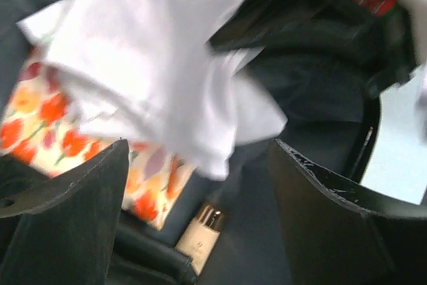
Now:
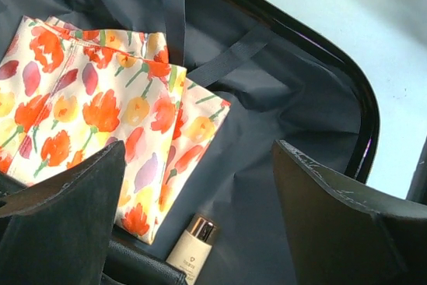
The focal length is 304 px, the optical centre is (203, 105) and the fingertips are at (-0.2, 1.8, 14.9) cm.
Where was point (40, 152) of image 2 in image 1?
[60, 144]
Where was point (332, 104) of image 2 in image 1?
[335, 95]
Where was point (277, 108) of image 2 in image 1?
[284, 99]
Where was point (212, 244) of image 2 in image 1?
[220, 230]
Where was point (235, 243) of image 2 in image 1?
[241, 231]
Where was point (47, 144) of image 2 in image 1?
[67, 137]
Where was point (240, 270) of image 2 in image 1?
[245, 256]
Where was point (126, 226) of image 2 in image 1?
[136, 212]
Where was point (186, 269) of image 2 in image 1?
[193, 253]
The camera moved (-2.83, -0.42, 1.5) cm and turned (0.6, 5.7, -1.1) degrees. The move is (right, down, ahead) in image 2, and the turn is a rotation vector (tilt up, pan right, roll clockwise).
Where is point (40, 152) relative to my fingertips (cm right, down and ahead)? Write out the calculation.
Match in image 1: (60, 144)
Lens distortion: small
Without the rotation = (60, 144) rotated by (-0.6, -5.7, 1.1) degrees = (20, 146)
Disparity in x = 20 - 40 = -20 px
Pixels from centre = 20 - 203 = -183 px
Depth = (focal length * move right - pixels from centre * move ahead) / disparity = (304 * (-2.83) - (-183) * 1.5) / (-20) = (-860.32 - (-274.5)) / (-20) = -585.82 / (-20) = 29.3 cm
Right of the camera ~ -16.0 cm
Down from the camera ~ 4.5 cm
From the fingertips = (right, down, depth) - fingertips = (-16.0, 4.5, 29.3) - (-0.2, 1.8, 14.9) = (-15.8, 2.7, 14.4) cm
Between the fingers? no
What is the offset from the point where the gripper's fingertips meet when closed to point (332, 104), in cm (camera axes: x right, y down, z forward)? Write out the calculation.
Match in image 1: (335, 95)
Lens distortion: small
Without the rotation = (335, 95) rotated by (-0.6, -5.7, 1.1) degrees = (301, 101)
Disparity in x = 301 - 332 = -31 px
Pixels from centre = 301 - 203 = 98 px
Depth = (focal length * move right - pixels from centre * move ahead) / disparity = (304 * (-2.83) - 98 * 1.5) / (-31) = (-860.32 - 147) / (-31) = -1007.32 / (-31) = 32.5 cm
Right of the camera = (x - centre x) * depth / focal length = (332 - 203) * 32.5 / 304 = 13.8 cm
Down from the camera = (y - centre y) * depth / focal length = (104 - 105) * 32.5 / 304 = -0.1 cm
From the fingertips = (right, down, depth) - fingertips = (13.8, -0.1, 32.5) - (-0.2, 1.8, 14.9) = (14.0, -1.9, 17.6) cm
Between the fingers? no
